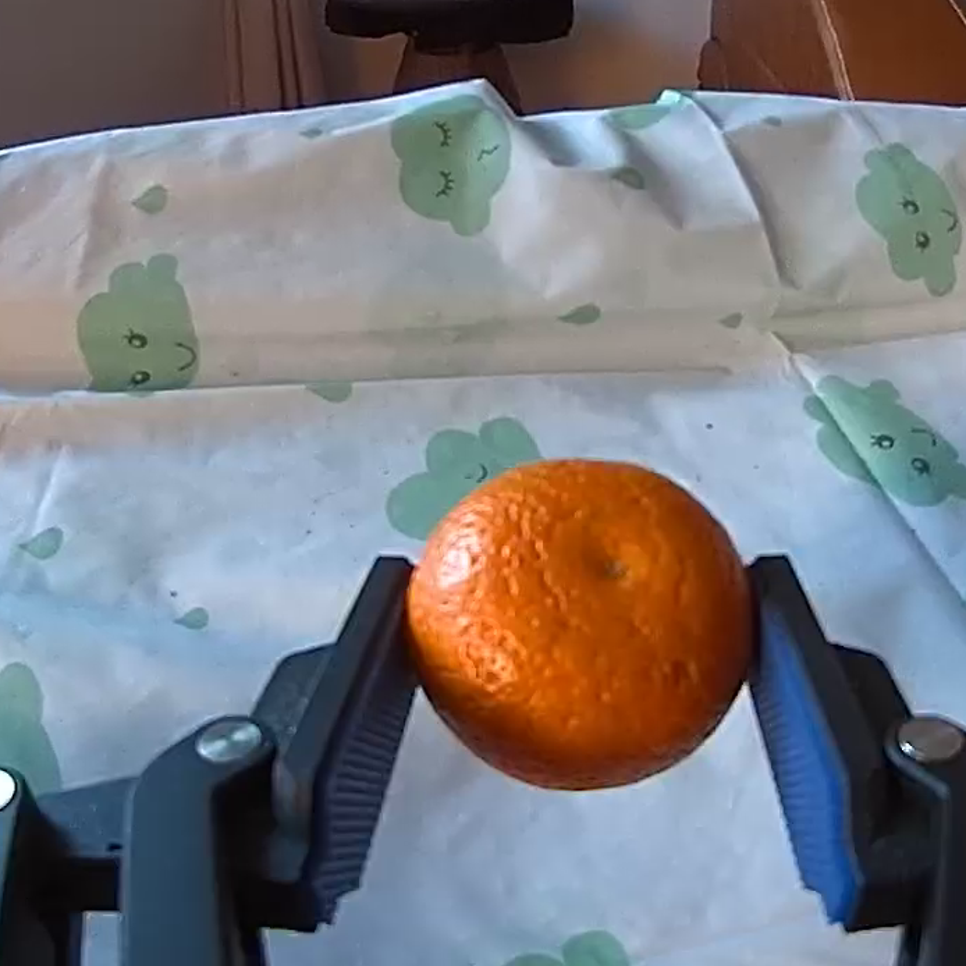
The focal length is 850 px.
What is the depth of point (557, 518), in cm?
10.3
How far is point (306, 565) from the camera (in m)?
0.200
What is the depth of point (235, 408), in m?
0.244
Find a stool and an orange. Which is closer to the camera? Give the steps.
Stool: at (453, 16), depth ≈ 177.5 cm
Orange: at (576, 606), depth ≈ 9.5 cm
Depths: 9.5 < 177.5
Answer: orange
